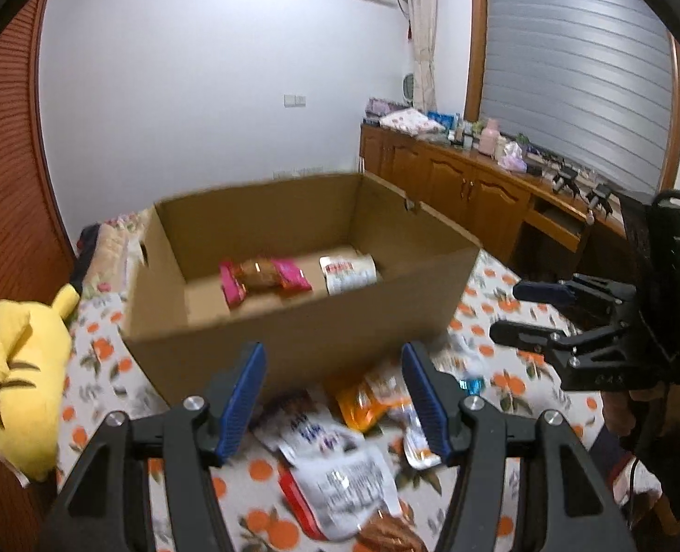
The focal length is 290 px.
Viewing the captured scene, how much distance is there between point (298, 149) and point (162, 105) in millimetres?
1121

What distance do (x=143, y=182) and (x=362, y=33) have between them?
2.033 metres

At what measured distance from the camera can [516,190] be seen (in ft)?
3.896

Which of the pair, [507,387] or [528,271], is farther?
[528,271]

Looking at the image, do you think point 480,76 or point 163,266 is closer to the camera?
point 163,266

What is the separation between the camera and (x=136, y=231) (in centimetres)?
96.6

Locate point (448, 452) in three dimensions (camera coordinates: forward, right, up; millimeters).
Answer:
(63, 30, -48)

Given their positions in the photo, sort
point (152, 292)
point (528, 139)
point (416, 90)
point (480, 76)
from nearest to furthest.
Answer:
point (152, 292) < point (528, 139) < point (480, 76) < point (416, 90)

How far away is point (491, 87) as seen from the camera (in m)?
1.459

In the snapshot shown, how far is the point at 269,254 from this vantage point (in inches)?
16.44

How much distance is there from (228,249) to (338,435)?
28.9 centimetres

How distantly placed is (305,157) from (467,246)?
2.146 meters

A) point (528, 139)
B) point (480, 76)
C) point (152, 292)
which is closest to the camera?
point (152, 292)

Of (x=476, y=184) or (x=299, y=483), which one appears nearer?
(x=299, y=483)

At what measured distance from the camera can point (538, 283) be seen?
0.686 feet

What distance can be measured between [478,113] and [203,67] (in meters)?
1.939

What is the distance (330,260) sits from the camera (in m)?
0.429

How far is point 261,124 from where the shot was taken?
182.7cm

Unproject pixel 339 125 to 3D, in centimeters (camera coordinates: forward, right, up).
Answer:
(211.8, -0.3, 123.2)

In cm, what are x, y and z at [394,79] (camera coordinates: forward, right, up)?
(203.7, 48.9, 171.1)

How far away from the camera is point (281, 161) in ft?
6.837

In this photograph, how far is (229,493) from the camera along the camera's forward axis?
16.7 cm

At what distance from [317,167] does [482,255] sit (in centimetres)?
204.2
